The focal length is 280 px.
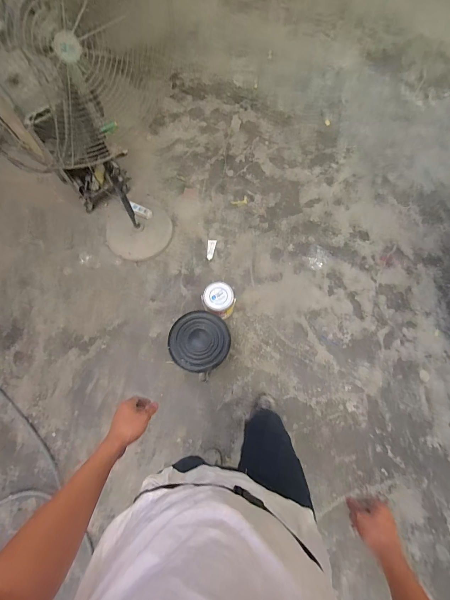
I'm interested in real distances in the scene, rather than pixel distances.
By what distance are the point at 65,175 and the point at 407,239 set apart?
206.4 cm

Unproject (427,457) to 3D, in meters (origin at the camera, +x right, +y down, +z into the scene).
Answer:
(0.943, 0.736, 1.291)

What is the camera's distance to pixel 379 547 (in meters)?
0.461

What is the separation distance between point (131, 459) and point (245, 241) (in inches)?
51.48

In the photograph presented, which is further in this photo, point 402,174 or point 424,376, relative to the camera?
point 402,174

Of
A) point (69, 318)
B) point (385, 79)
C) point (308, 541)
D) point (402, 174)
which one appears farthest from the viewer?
point (385, 79)

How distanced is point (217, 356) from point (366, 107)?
2.085 metres

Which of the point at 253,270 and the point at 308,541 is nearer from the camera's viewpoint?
the point at 308,541

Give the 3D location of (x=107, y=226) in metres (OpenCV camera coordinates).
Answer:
(-0.733, -0.456, 1.724)

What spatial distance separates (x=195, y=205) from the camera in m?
1.818

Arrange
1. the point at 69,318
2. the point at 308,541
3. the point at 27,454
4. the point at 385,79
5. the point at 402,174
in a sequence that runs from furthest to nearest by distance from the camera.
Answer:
the point at 385,79
the point at 402,174
the point at 69,318
the point at 27,454
the point at 308,541

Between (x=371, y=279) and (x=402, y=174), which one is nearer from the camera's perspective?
(x=371, y=279)

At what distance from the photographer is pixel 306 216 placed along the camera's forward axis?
1.758 m

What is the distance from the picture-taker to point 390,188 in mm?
1795

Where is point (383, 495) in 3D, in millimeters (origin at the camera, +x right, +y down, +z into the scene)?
(706, 873, 1237)

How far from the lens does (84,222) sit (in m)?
1.755

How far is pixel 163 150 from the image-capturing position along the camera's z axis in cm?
195.6

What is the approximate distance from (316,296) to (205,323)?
26.48 inches

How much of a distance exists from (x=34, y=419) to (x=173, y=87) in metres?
2.505

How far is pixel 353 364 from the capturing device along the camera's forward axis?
1.438m

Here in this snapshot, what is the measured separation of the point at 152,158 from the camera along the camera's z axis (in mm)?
1922

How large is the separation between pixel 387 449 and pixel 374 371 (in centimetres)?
35.6

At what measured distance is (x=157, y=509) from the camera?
400 millimetres
